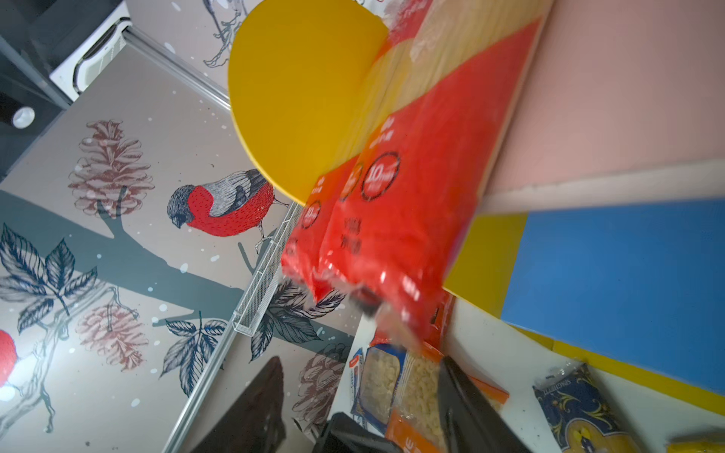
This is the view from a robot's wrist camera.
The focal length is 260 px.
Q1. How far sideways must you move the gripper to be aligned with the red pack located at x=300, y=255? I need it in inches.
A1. left by 1.5

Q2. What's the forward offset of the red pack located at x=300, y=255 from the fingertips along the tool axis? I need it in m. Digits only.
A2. 0.080

